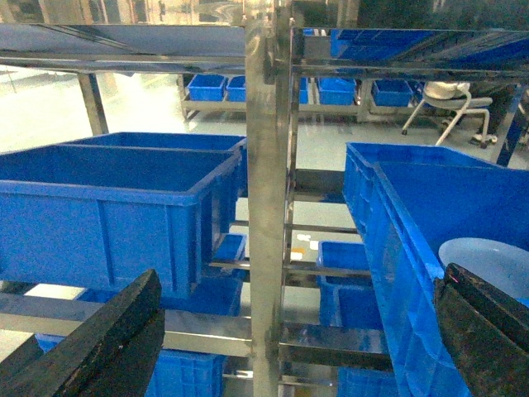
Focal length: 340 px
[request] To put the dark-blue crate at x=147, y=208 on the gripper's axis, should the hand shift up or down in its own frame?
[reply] down
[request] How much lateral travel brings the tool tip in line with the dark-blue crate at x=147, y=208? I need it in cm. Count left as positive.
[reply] 17.8
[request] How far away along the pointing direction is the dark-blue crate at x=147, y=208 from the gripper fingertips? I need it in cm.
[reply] 32.2
